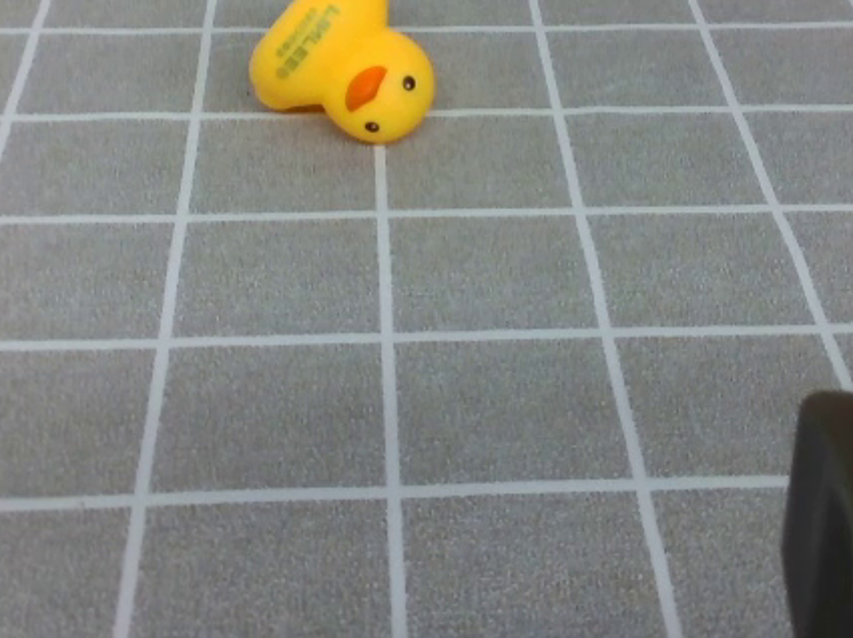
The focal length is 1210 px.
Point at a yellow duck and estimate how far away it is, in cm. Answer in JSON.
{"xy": [330, 55], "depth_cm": 30.7}
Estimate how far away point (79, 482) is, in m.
0.243
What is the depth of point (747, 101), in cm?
33.8
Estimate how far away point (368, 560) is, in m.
0.231
